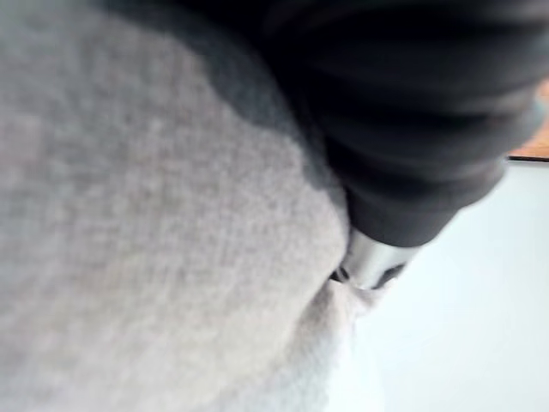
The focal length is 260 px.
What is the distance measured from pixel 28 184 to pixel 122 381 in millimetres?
51

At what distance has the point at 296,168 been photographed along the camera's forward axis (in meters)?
0.05

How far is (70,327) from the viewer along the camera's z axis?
5.7cm

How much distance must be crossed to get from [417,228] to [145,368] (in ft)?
0.26

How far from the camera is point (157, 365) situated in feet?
0.23

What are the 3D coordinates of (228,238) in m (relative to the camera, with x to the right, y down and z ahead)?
(-0.014, 0.006, 0.068)

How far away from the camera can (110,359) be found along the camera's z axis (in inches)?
2.43

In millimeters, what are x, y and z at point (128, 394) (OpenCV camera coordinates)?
(-40, 47, 67)

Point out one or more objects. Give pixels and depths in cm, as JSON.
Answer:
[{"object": "cushion", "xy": [129, 215], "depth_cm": 5.9}]

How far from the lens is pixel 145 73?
2.09 inches

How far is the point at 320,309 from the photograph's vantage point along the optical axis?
0.09m

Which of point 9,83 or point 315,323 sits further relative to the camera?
point 315,323

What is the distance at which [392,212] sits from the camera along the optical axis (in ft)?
0.21

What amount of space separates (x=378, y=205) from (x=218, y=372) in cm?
7.0

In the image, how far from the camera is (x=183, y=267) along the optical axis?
6.5cm

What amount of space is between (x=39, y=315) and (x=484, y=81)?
0.09 metres
